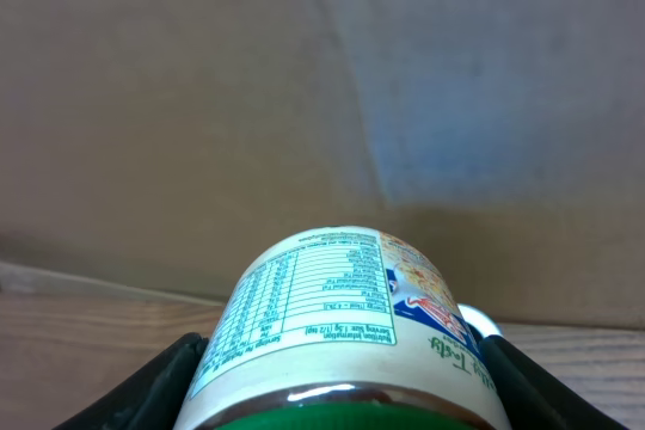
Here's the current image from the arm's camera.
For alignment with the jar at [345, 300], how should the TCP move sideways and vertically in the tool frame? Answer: 0.1cm to the left and 2.3cm up
